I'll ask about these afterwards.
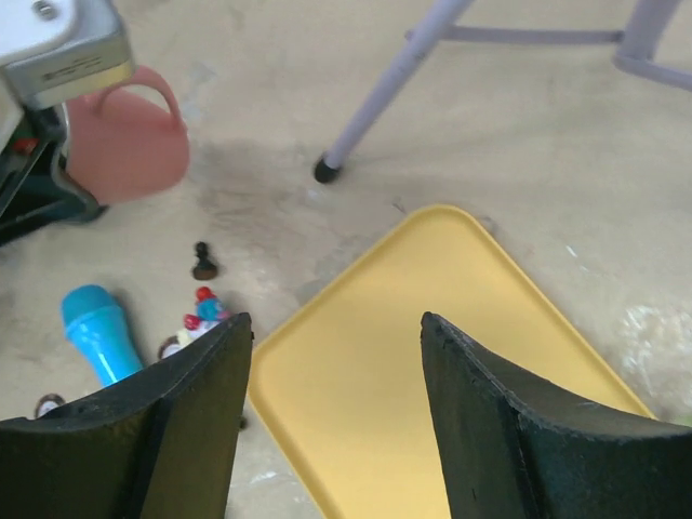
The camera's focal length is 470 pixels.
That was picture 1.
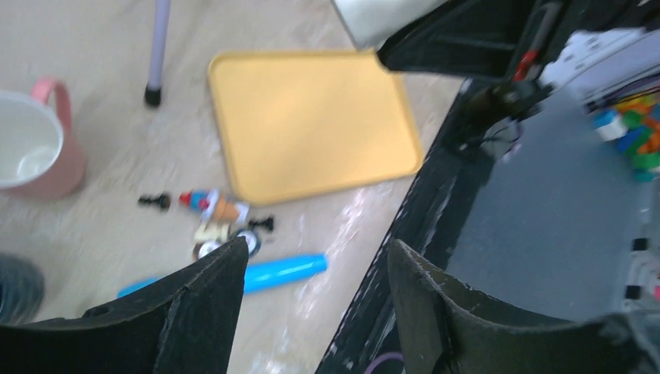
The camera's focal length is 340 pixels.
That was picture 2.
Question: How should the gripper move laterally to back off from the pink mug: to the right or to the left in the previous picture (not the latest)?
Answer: right

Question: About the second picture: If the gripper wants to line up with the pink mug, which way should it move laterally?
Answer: left

